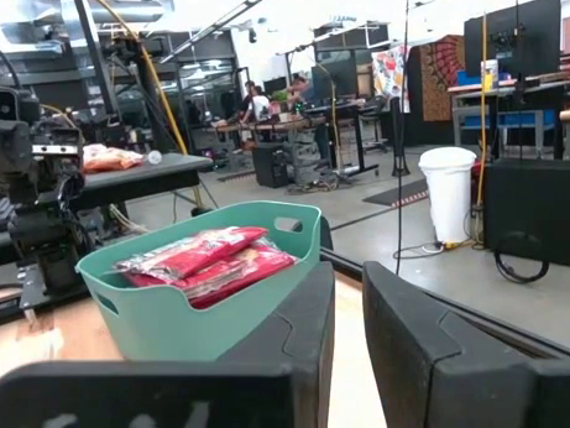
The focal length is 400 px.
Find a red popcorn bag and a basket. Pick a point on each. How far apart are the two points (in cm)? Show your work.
Red popcorn bag: at (181, 259), depth ~ 43.4 cm
Basket: at (161, 329), depth ~ 38.1 cm
Difference across the image ~ 6.1 cm
Depth difference = 43.4 - 38.1 = 5.3 cm
Straight-line distance = sqrt(difference across the image**2 + depth difference**2) = sqrt(6.1**2 + 5.3**2) = 8.1 cm
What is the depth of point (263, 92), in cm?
583.3
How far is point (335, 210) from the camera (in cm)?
401.3
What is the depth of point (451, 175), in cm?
261.5
